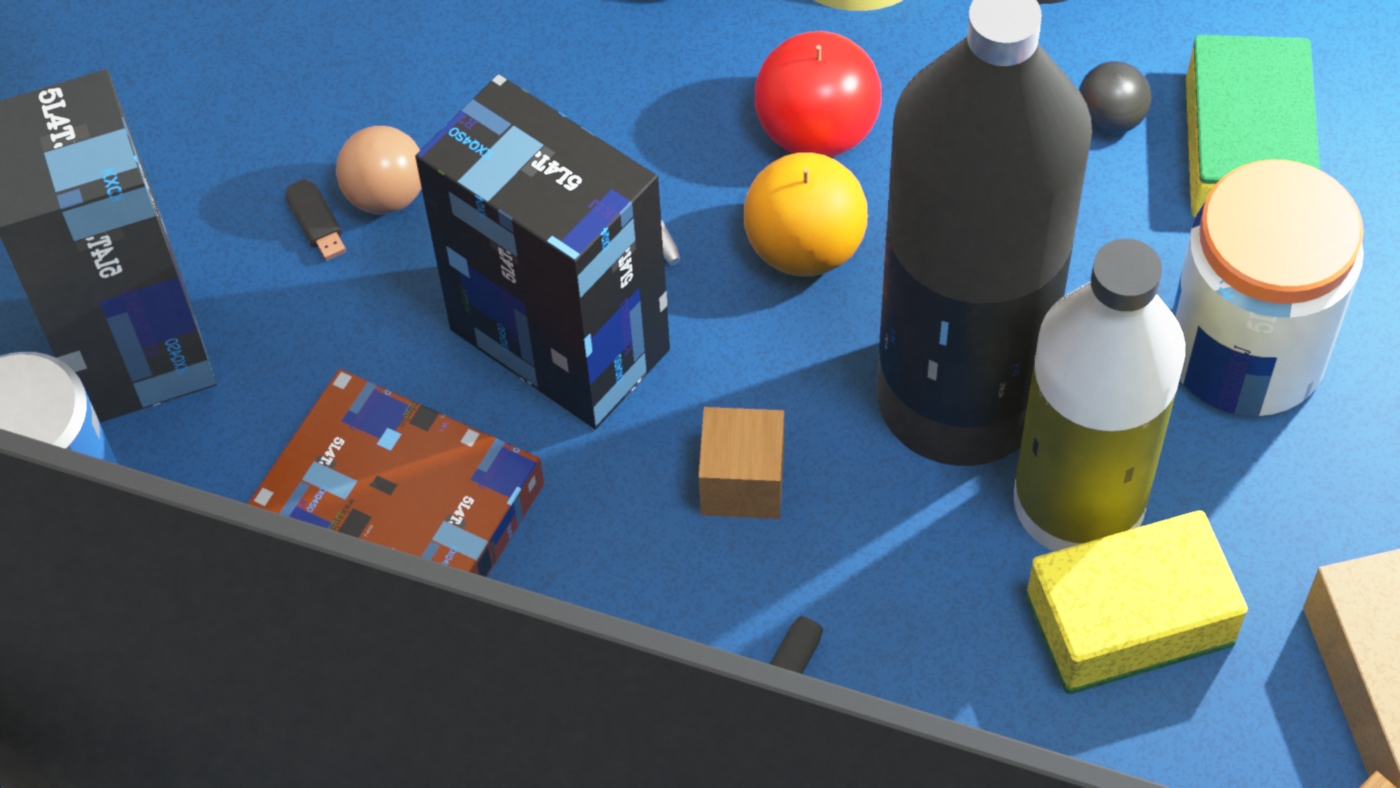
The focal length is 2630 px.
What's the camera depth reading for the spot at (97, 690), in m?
The distance between the lens and the spot at (97, 690) is 1.01 metres.
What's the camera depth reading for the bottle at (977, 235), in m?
The distance between the lens and the bottle at (977, 235) is 1.17 metres.
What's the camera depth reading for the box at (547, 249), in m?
The distance between the lens and the box at (547, 249) is 1.24 metres.
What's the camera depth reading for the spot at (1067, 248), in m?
The distance between the lens and the spot at (1067, 248) is 1.21 metres.
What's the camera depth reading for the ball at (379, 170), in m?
The distance between the lens and the ball at (379, 170) is 1.40 metres.
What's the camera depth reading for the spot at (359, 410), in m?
The distance between the lens and the spot at (359, 410) is 1.34 metres.
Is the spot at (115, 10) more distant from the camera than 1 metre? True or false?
true
